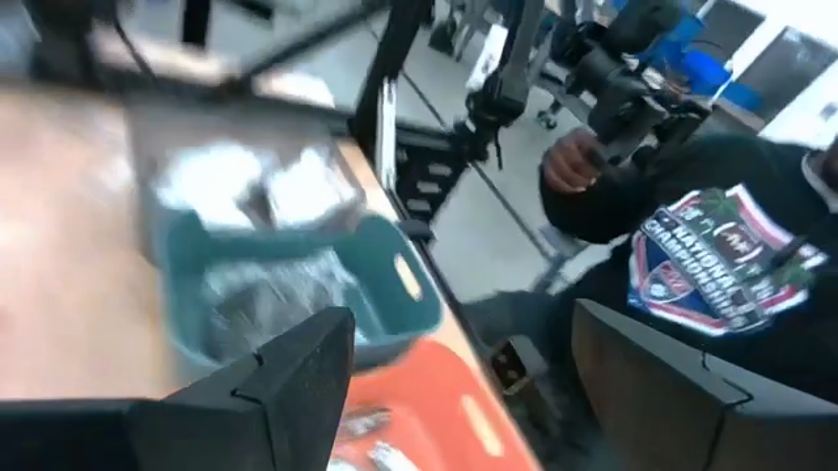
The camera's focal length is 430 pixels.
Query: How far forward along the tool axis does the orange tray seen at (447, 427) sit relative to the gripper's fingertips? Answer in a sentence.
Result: Only counting the approach direction, the orange tray is forward of the fingertip plane by 16.8 centimeters.
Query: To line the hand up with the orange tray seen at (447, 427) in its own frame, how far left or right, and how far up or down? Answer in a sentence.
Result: To line the gripper up with the orange tray seen at (447, 427) in its own frame, it should move 0.9 centimeters to the right and 19.9 centimeters down.
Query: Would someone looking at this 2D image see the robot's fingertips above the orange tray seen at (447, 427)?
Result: Yes.
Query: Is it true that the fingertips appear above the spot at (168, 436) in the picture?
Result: Yes.
